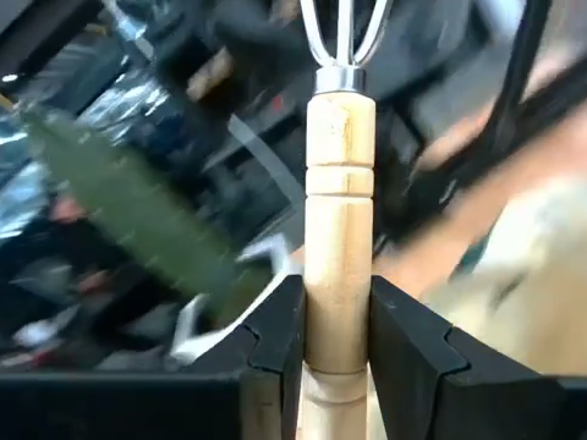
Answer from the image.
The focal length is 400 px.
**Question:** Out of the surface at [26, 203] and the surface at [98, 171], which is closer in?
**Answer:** The surface at [98, 171].

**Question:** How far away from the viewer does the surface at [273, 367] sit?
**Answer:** Roughly 0.061 m.

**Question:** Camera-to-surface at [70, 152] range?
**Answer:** Roughly 0.308 m.

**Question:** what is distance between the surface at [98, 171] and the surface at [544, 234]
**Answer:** Roughly 0.397 m.

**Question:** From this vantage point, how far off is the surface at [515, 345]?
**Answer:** Roughly 0.306 m.

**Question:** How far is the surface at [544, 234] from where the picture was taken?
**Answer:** Roughly 0.364 m.

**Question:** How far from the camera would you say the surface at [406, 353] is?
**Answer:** Roughly 0.075 m.

